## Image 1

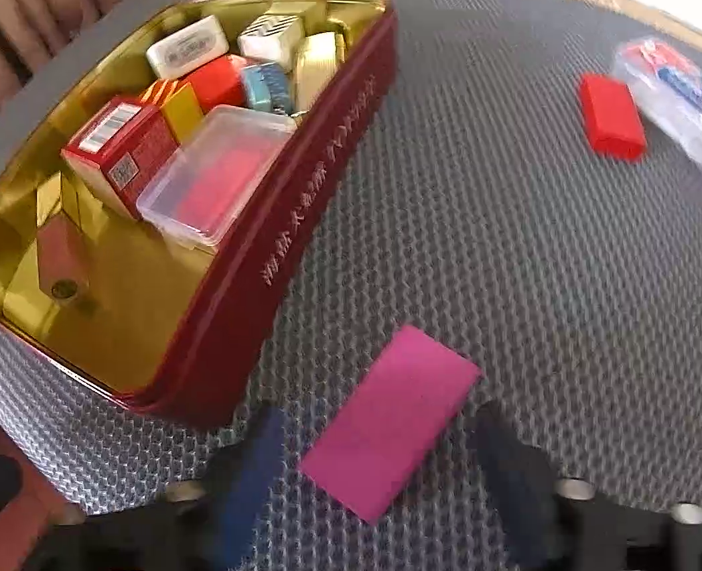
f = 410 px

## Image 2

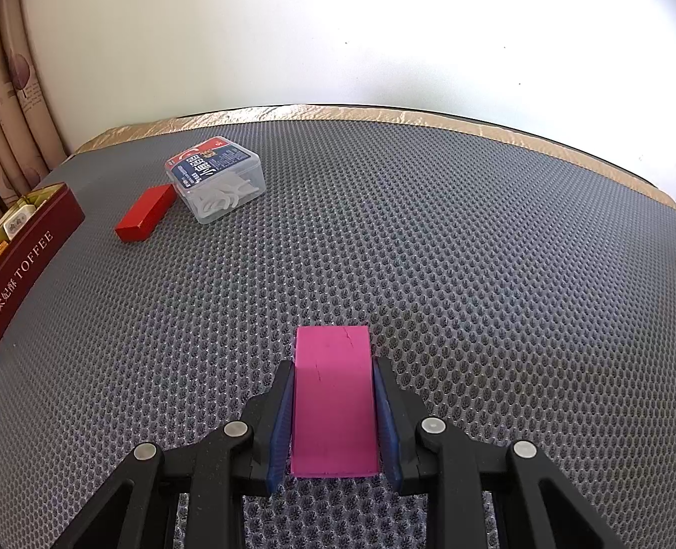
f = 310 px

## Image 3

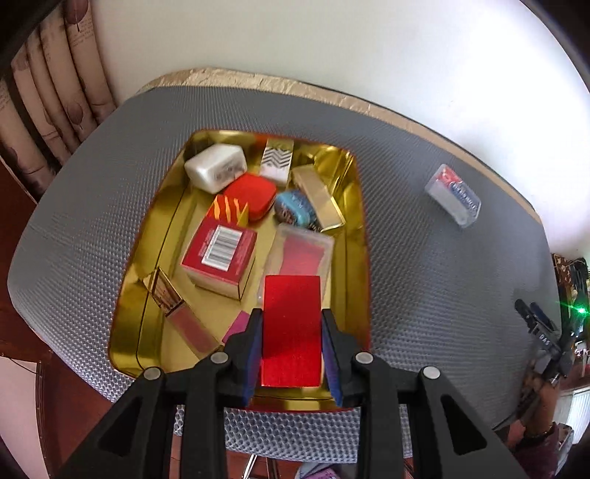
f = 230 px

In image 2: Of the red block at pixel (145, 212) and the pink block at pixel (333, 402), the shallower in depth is the pink block.
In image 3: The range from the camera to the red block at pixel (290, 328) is 10.8 cm.
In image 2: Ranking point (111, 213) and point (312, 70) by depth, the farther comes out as point (312, 70).
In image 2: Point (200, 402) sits 12.0 cm from the camera.
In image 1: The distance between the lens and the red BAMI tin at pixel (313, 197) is 16.0 cm.
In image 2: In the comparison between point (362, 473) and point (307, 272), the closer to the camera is point (362, 473).
